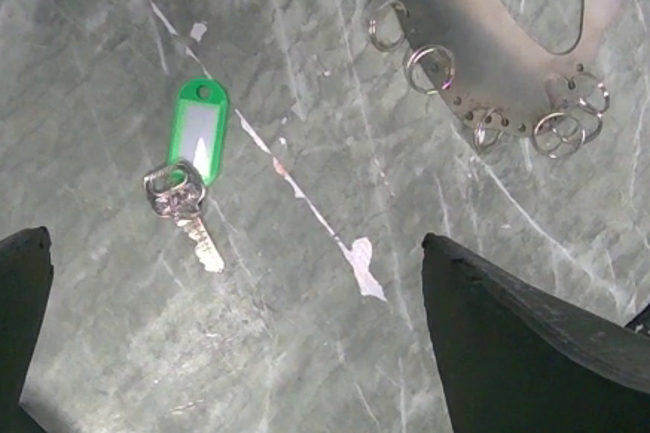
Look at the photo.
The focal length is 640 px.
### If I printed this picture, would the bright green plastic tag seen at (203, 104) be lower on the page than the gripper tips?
No.

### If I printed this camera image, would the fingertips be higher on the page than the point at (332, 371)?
Yes.

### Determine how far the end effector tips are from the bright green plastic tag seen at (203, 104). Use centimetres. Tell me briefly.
Approximately 13.8 cm.

